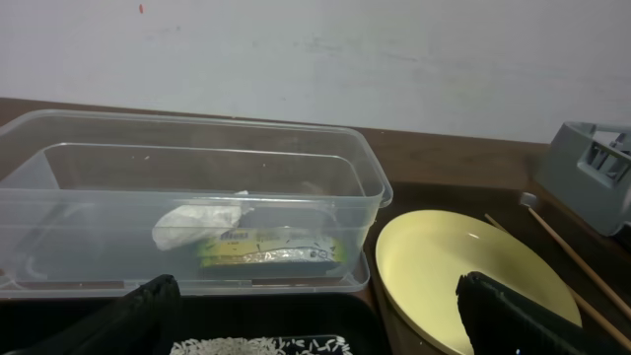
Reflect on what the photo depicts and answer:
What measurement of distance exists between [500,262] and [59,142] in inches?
18.50

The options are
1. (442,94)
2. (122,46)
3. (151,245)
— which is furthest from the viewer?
(442,94)

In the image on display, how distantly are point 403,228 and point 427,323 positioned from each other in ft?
0.36

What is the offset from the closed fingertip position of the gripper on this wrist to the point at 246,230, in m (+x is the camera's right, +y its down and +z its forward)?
(-0.055, 0.008, 0.160)

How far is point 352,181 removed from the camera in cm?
32.8

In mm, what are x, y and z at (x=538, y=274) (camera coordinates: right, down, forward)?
(229, 100, 329)

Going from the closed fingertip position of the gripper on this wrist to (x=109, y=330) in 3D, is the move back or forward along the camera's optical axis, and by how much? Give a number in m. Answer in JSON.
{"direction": "back", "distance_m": 0.027}

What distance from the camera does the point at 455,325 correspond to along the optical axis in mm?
271

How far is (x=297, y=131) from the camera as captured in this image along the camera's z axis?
1.119ft

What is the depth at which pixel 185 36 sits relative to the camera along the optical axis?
0.52 metres

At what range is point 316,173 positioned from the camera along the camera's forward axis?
37.4 centimetres

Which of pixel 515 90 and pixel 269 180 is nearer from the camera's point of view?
pixel 269 180

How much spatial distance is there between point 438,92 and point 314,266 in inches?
17.98

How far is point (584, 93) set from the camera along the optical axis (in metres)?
0.63

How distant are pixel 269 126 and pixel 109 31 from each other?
0.37 m

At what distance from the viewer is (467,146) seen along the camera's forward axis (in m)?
0.61

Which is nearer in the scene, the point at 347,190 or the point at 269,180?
the point at 347,190

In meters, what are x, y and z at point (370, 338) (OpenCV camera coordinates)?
(0.042, 0.128, 0.254)

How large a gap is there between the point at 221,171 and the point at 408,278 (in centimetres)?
22.9

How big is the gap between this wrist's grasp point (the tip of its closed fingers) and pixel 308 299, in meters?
0.19

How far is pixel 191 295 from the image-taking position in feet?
0.87

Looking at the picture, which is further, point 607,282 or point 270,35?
point 270,35

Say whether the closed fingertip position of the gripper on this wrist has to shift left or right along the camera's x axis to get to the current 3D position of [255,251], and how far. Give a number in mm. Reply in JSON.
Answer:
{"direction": "left", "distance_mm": 52}

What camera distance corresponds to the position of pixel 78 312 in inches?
9.30

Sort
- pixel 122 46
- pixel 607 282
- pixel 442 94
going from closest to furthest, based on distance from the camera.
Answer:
1. pixel 607 282
2. pixel 122 46
3. pixel 442 94

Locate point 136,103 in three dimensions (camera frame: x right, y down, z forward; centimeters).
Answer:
(-32.3, -13.4, 56.7)

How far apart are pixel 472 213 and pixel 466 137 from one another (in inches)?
11.22
